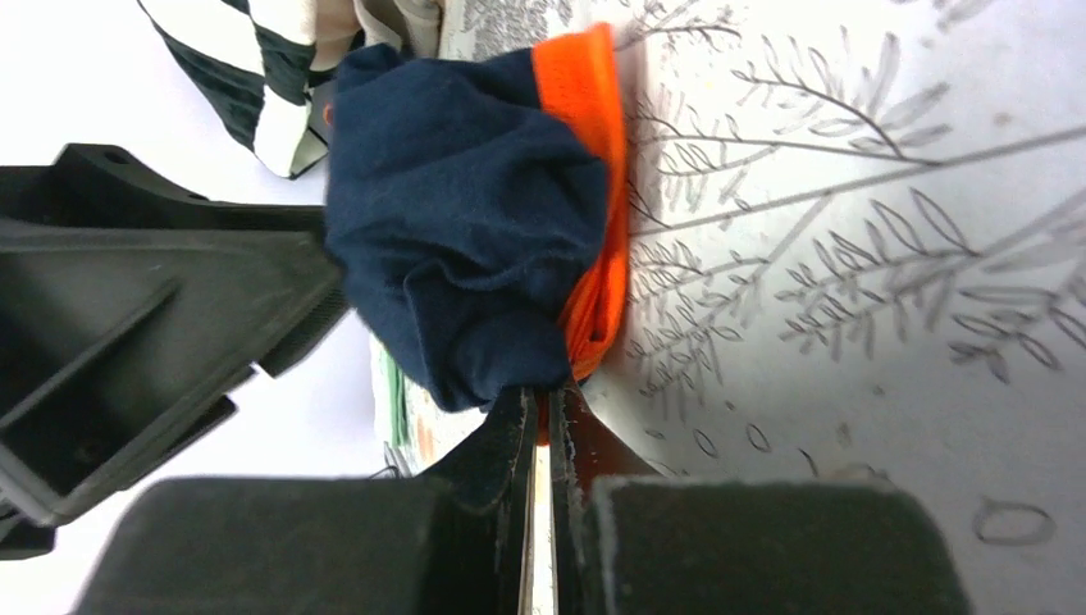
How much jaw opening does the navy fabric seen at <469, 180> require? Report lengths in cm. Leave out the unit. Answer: 6.5
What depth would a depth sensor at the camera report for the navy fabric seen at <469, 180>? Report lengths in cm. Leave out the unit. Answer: 12.4
